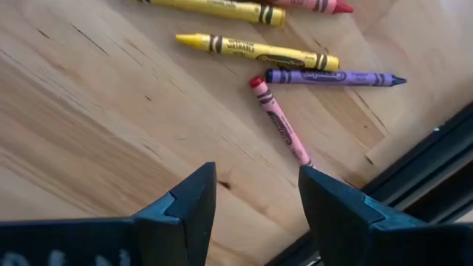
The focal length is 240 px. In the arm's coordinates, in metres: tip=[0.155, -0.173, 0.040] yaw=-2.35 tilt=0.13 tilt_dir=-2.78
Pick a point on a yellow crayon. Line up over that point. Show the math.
Yellow crayon: pixel (290, 58)
Spot straight below the gripper: (248, 129)
Error right in the picture ≈ 0.022 m
Error up in the picture ≈ 0.046 m
Picture right, in the arm's axes = (cos(yaw), sin(yaw)) = (cos(-2.35), sin(-2.35)) = (-0.703, -0.711)
Picture up, in the arm's axes = (-sin(yaw), cos(yaw)) = (0.711, -0.703)
Move = error right · picture right + error up · picture up = 0.022 · (-0.703, -0.711) + 0.046 · (0.711, -0.703) = (0.017, -0.048) m
New position = tip + move = (0.155, -0.173) + (0.017, -0.048) = (0.172, -0.221) m
Length of the move = √(0.017² + (-0.048)²) = 0.051 m
Lined up before moving (within 0.02 m)? 0.051 ≥ 0.02, so no
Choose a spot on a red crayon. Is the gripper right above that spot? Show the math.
Red crayon: pixel (261, 91)
Spot straight below the gripper: (248, 129)
Error right in the picture ≈ 0.007 m
Error up in the picture ≈ 0.027 m
Picture right, in the arm's axes = (cos(yaw), sin(yaw)) = (cos(-2.35), sin(-2.35)) = (-0.703, -0.711)
Picture up, in the arm's axes = (-sin(yaw), cos(yaw)) = (0.711, -0.703)
Move = error right · picture right + error up · picture up = 0.007 · (-0.703, -0.711) + 0.027 · (0.711, -0.703) = (0.014, -0.024) m
New position = tip + move = (0.155, -0.173) + (0.014, -0.024) = (0.169, -0.197) m
Length of the move = √(0.014² + (-0.024)²) = 0.028 m
Lined up (within 0.02 m)? 0.028 ≥ 0.02, so no
